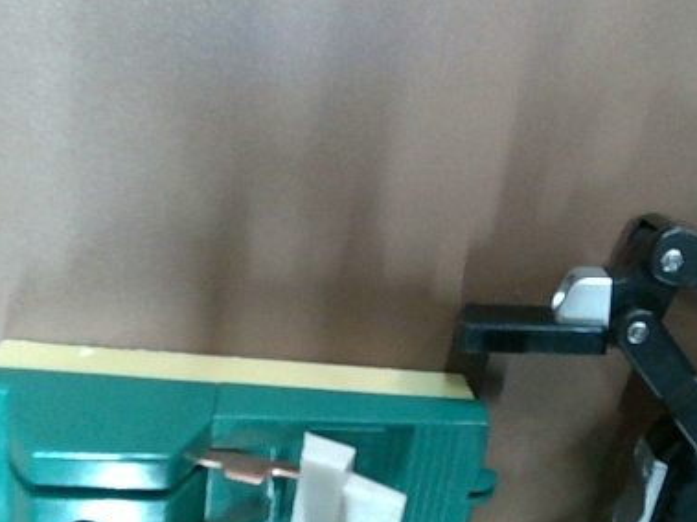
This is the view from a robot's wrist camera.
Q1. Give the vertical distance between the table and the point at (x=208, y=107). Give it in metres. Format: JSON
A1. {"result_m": 0.000}

